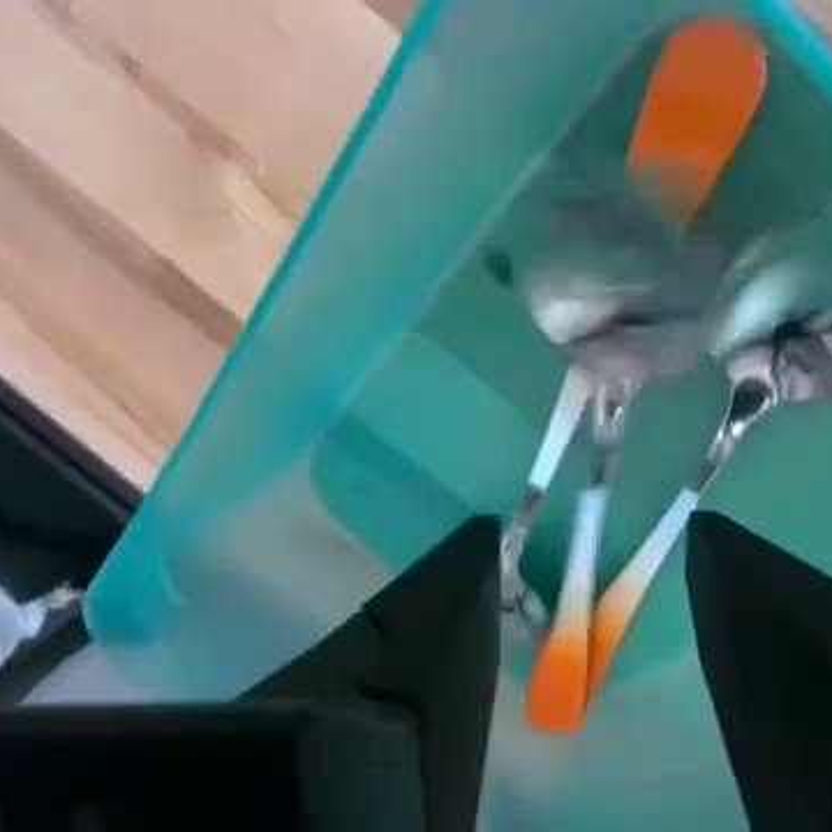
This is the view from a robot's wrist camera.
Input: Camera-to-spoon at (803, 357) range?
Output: about 0.142 m
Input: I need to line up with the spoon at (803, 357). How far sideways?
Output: right: 0.041 m
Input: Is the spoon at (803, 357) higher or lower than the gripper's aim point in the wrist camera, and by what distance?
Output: up: 0.016 m
